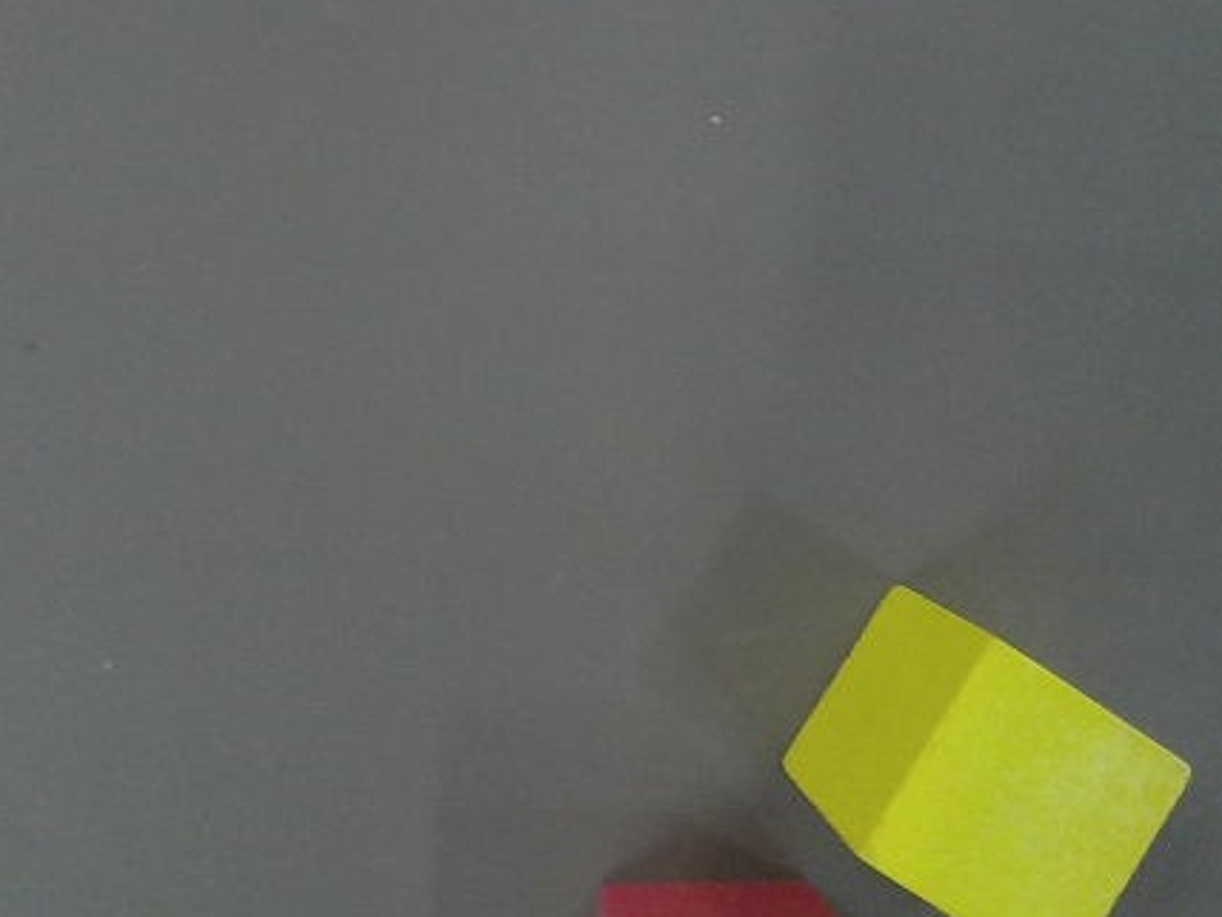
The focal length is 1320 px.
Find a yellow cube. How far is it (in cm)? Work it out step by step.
Position in the image: (966, 772)
Edges: (910, 890), (1049, 673)
Span in the image = √((1049 - 910)² + (890 - 673)²) = 258 px
Physical span ≈ 4.9 cm
Distance from the camera = focal length × physical span / span in the image = 1320 × 4.9 / 258 = 25.1 cm
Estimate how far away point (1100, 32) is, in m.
0.31
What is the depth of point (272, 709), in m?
0.29
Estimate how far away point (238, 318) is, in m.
0.29
